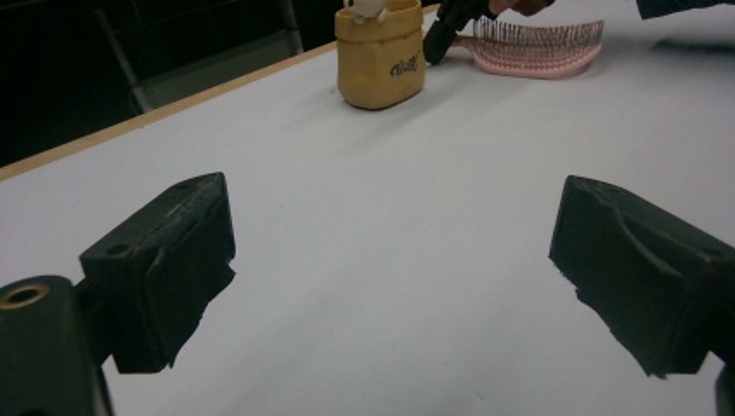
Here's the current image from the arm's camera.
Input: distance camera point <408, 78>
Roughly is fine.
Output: Approximately 0.34 m.
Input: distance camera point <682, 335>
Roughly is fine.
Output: Approximately 0.06 m.
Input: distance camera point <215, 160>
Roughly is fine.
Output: Approximately 0.31 m.
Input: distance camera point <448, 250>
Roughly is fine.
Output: Approximately 0.20 m.
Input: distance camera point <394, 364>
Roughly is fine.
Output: Approximately 0.15 m.
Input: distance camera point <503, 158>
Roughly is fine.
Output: Approximately 0.26 m.
